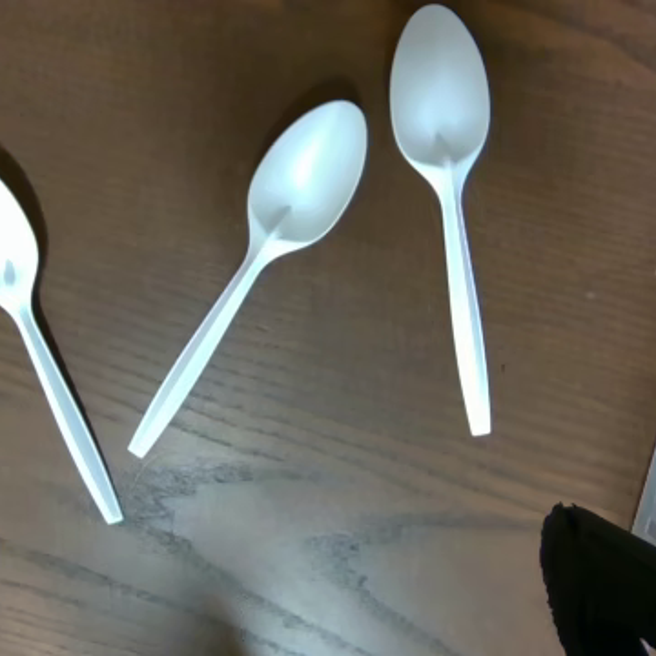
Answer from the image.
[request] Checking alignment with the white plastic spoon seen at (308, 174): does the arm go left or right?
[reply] right
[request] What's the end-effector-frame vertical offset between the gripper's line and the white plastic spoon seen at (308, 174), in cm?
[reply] 2.5 centimetres up
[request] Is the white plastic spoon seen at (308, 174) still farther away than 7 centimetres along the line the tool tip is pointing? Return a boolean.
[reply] true
